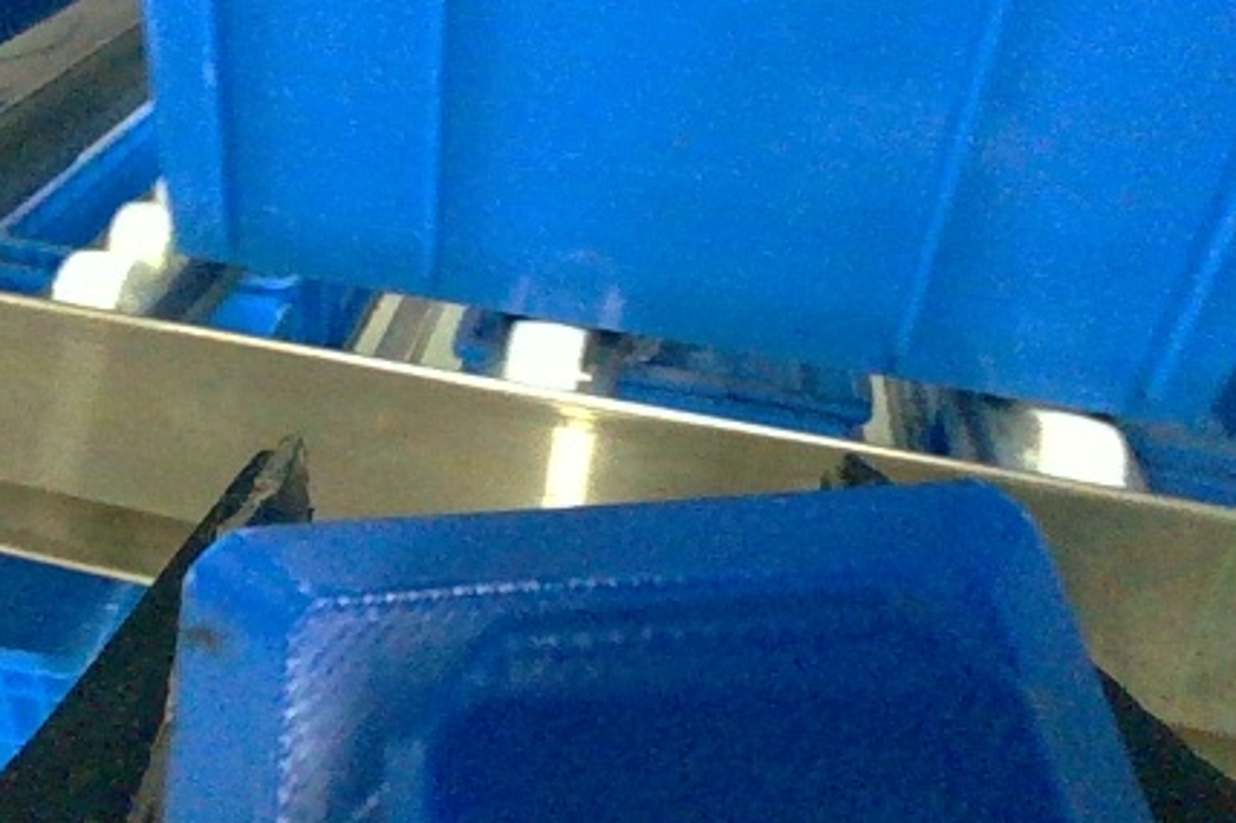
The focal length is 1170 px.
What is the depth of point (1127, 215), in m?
0.29
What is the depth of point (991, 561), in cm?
6.4
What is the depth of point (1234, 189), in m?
0.28
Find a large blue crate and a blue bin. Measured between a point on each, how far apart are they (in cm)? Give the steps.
Large blue crate: at (798, 700), depth ~ 6.1 cm
Blue bin: at (734, 88), depth ~ 29.7 cm
Difference across the image ~ 8.3 cm
Depth difference = 29.7 - 6.1 = 23.6 cm
Distance = sqrt(difference across the image**2 + depth difference**2) = sqrt(8.3**2 + 23.6**2) = 25.0 cm
